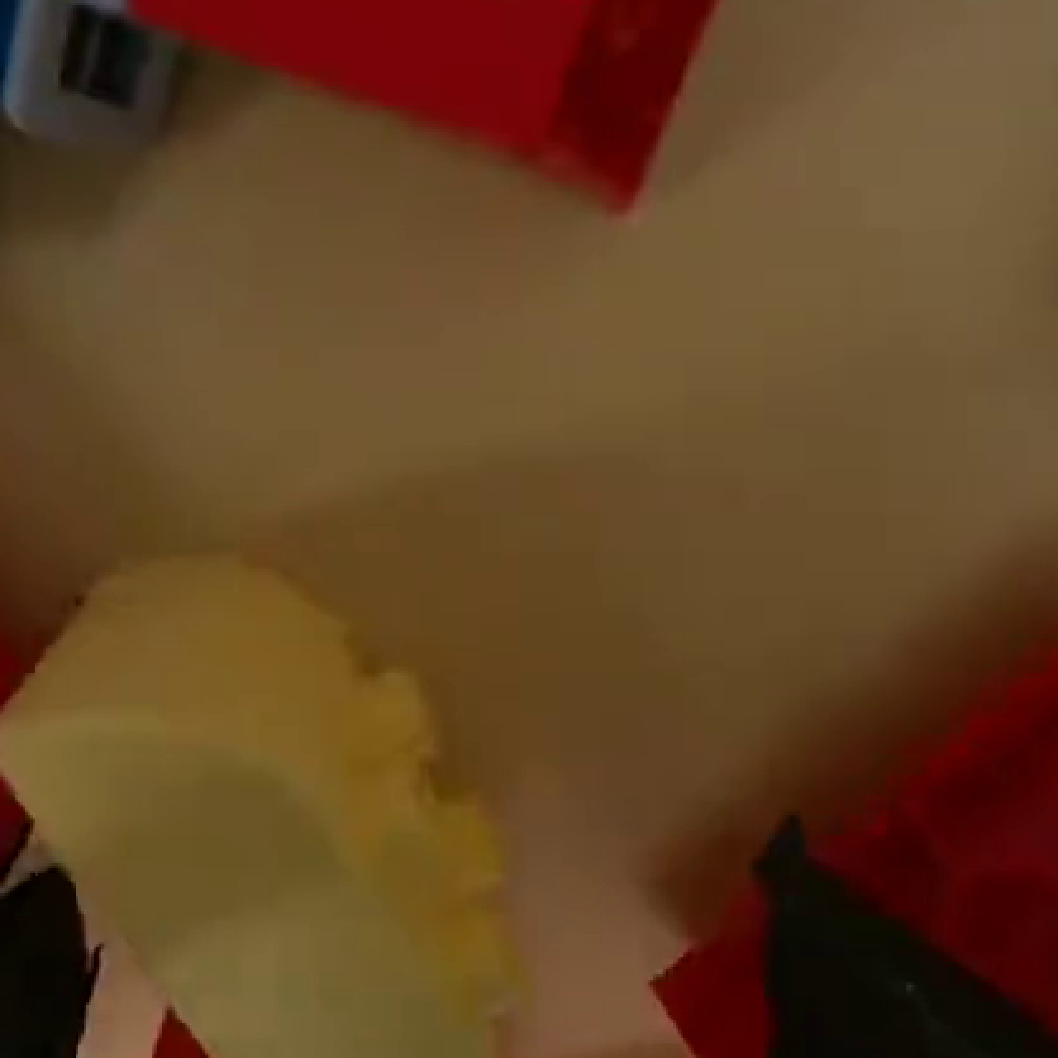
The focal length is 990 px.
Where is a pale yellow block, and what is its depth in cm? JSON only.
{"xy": [201, 747], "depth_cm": 7.1}
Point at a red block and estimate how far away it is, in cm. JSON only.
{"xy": [547, 51], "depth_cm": 5.7}
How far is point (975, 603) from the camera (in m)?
0.101
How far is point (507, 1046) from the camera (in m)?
0.121
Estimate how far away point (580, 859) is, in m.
0.111
